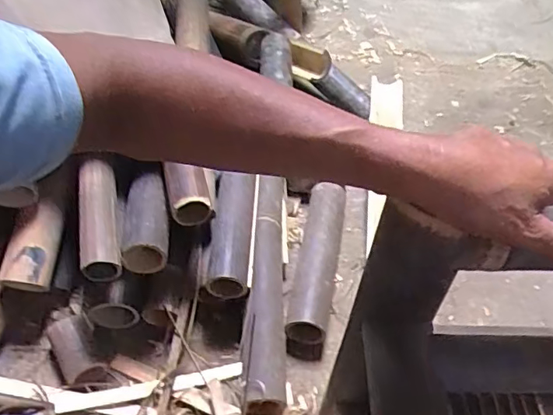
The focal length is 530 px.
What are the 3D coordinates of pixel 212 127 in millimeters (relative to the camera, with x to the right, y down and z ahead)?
(-43, -54, 357)

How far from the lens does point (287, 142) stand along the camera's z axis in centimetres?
34.3

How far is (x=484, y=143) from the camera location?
35.6 centimetres

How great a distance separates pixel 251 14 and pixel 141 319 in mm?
801

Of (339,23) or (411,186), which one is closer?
(411,186)

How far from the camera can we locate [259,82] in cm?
35.1

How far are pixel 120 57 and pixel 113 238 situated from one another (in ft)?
1.27

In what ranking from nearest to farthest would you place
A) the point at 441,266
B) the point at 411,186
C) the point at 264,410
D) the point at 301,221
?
the point at 411,186
the point at 441,266
the point at 264,410
the point at 301,221

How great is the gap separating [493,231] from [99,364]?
2.009 ft

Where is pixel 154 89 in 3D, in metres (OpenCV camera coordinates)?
(-0.082, -0.080, 0.357)

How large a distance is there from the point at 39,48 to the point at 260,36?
2.492ft

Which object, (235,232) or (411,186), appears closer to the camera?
(411,186)

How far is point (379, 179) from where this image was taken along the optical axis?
349 mm

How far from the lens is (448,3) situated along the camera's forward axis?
1.57 m

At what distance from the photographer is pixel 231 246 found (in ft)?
2.65

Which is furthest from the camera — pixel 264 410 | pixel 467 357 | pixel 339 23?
pixel 339 23

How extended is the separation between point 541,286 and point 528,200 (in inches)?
26.77

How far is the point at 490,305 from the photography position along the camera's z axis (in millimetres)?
926

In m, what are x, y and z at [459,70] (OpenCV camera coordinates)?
(0.459, -0.344, 1.326)

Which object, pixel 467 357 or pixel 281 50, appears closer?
pixel 467 357

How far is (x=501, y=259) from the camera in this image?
41.1 cm

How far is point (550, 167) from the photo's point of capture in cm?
34.8

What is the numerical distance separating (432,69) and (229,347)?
2.922ft
